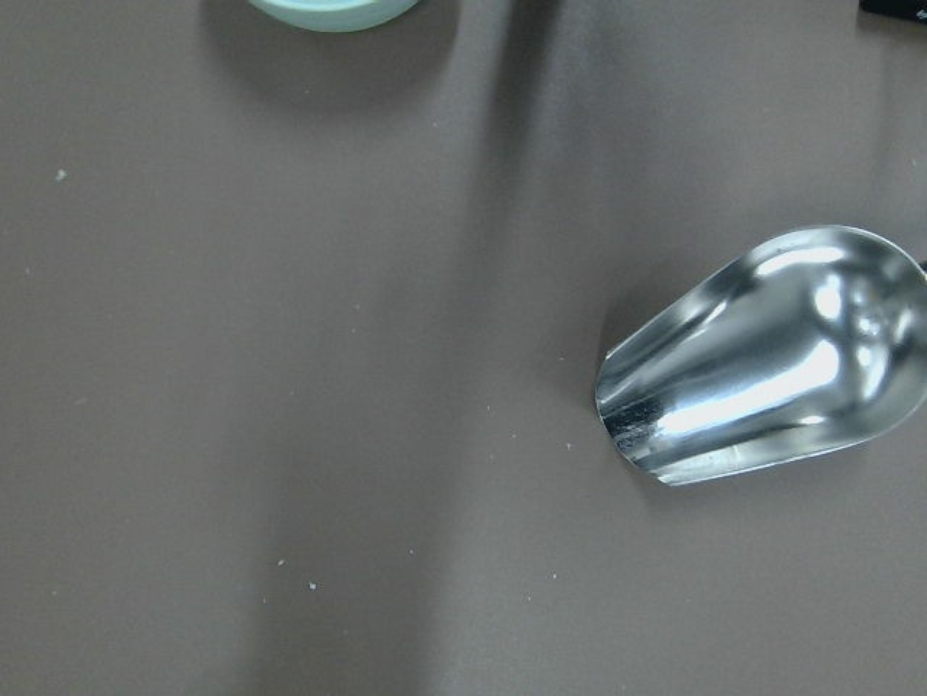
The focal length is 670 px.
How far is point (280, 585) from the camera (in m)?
0.329
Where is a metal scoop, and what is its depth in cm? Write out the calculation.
Position in the image: (790, 358)
Edges: (741, 256), (789, 459)
Size in pixels = sqrt((789 - 741)^2 + (459 - 256)^2) = 209 px
Physical size ≈ 9.4 cm
Distance = focal length * physical size / size in pixels = 670 * 9.4 / 209 = 30.1 cm
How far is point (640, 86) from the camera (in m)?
0.342
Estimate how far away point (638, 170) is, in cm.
33.9
